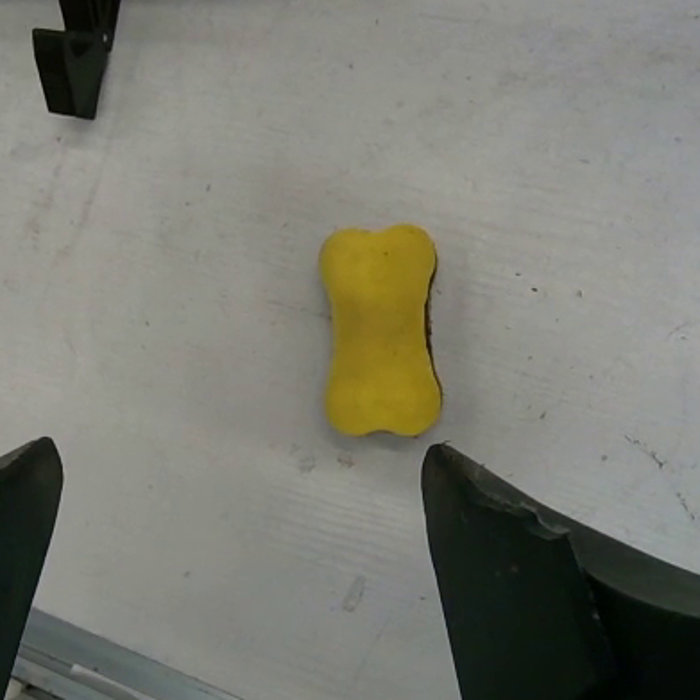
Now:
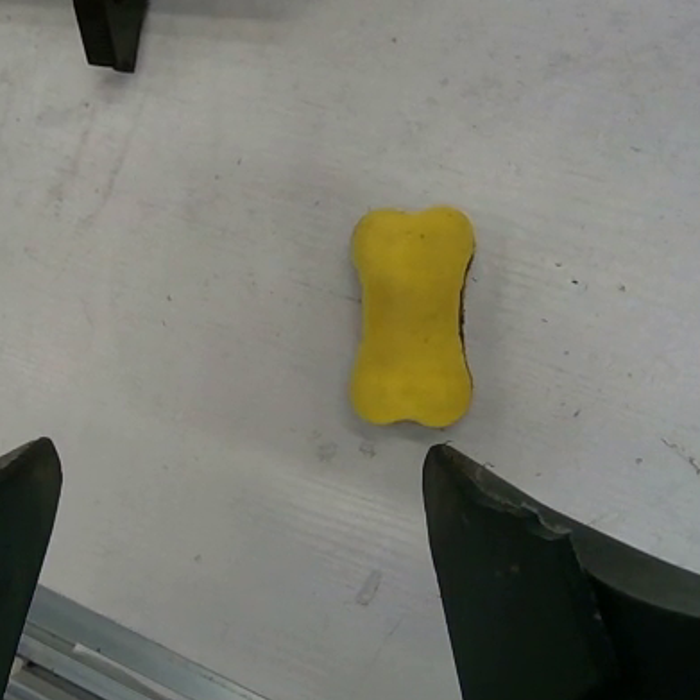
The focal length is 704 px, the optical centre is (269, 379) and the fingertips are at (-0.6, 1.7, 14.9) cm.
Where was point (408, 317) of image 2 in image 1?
[376, 331]
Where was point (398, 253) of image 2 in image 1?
[364, 270]
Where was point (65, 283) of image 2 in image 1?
[46, 313]
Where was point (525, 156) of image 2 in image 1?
[480, 172]
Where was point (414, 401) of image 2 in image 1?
[387, 412]
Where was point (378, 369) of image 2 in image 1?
[351, 382]
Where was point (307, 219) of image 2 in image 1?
[276, 240]
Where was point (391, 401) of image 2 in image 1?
[365, 413]
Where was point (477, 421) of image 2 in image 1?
[448, 427]
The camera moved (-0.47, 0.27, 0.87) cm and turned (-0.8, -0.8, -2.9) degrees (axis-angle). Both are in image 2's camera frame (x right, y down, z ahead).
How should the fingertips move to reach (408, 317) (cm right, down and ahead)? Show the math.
Match in image 1: (376, 331)
Lens distortion: small
With the camera's turn undone = (376, 331) rotated by (0.8, 0.8, 2.9) degrees = (389, 327)
Shift in x = 389 - 408 = -19 px
Pixels from centre = 389 - 269 = 120 px
Depth = (focal length * move right - pixels from centre * move ahead) / shift = (704 * (-0.47) - 120 * 0.87) / (-19) = (-330.88 - 104.4) / (-19) = -435.28 / (-19) = 22.9 cm
Right of the camera = (x - centre x) * depth / focal length = (408 - 269) * 22.9 / 704 = 4.5 cm
Down from the camera = (y - centre y) * depth / focal length = (317 - 379) * 22.9 / 704 = -2.0 cm
Offset = (right, down, depth) - fingertips = (4.5, -2.0, 22.9) - (-0.6, 1.7, 14.9) = (5.1, -3.7, 8.0) cm
Between the fingers? no
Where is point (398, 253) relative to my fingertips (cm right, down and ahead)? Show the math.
Match in image 1: (364, 270)
Lens distortion: small
With the camera's turn undone = (364, 270) rotated by (0.8, 0.8, 2.9) degrees = (380, 265)
Shift in x = 380 - 398 = -18 px
Pixels from centre = 380 - 269 = 111 px
Depth = (focal length * move right - pixels from centre * move ahead) / shift = (704 * (-0.47) - 111 * 0.87) / (-18) = (-330.88 - 96.57) / (-18) = -427.45 / (-18) = 23.7 cm
Right of the camera = (x - centre x) * depth / focal length = (398 - 269) * 23.7 / 704 = 4.3 cm
Down from the camera = (y - centre y) * depth / focal length = (253 - 379) * 23.7 / 704 = -4.2 cm
Offset = (right, down, depth) - fingertips = (4.3, -4.2, 23.7) - (-0.6, 1.7, 14.9) = (4.9, -5.9, 8.8) cm
Between the fingers? no
